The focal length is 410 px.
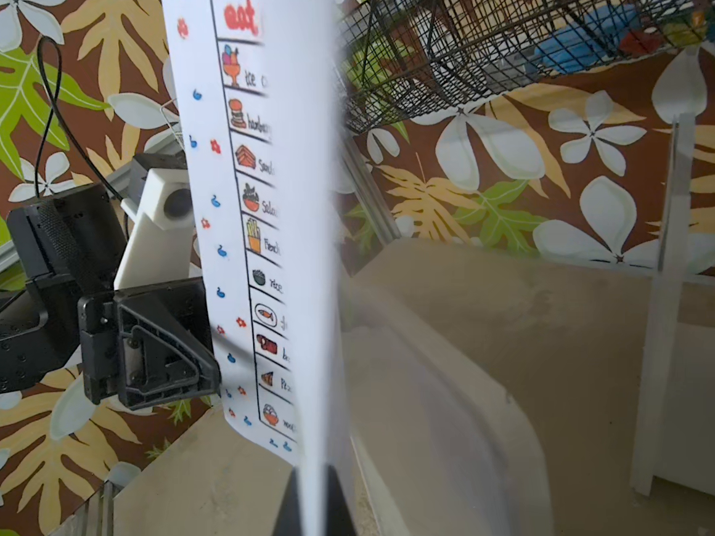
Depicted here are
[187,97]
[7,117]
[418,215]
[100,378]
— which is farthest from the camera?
[418,215]

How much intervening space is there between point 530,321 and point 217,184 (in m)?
0.47

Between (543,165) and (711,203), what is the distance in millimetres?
172

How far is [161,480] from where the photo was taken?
0.66 metres

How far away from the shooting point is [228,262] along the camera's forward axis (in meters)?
0.20

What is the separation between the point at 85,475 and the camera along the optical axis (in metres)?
0.70

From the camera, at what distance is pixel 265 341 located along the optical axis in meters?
0.21

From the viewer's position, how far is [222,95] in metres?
0.16

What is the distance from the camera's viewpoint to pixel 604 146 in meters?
0.50

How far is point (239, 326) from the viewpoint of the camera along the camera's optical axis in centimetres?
21.8

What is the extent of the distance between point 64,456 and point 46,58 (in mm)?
624

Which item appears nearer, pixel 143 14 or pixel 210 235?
pixel 210 235

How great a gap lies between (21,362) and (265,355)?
224mm

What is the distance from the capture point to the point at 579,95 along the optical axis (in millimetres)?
481

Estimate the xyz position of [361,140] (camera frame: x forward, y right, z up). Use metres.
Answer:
(0.848, 0.003, 0.244)

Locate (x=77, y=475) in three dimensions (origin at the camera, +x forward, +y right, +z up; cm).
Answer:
(69.7, -50.1, -34.7)

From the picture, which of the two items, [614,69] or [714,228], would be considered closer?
[614,69]

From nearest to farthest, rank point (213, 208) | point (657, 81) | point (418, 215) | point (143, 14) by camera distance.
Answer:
point (213, 208), point (657, 81), point (143, 14), point (418, 215)

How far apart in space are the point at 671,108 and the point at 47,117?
81.4cm

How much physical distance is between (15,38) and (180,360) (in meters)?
0.66

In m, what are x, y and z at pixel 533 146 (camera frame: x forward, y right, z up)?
(0.567, 0.225, 0.149)

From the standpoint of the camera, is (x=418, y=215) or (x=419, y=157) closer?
(x=419, y=157)

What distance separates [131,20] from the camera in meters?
0.65
